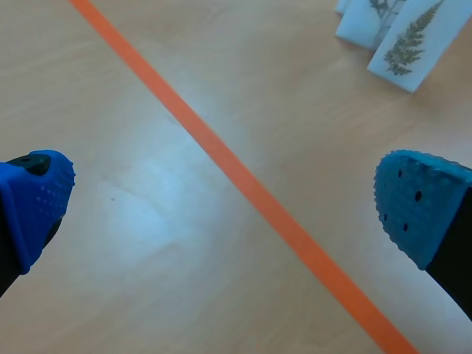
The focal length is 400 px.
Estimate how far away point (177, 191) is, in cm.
30.9
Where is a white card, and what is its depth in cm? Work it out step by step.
Pixel: (442, 2)
Edge pixels: (399, 16), (448, 44)
Size in the image = √((448 − 399)² + (44 − 16)²) = 56 px
Real size ≈ 5.2 cm
Depth = focal length × real size / size in the image = 400 × 5.2 / 56 = 37.1 cm
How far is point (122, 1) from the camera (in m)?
0.45
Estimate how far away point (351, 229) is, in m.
0.30
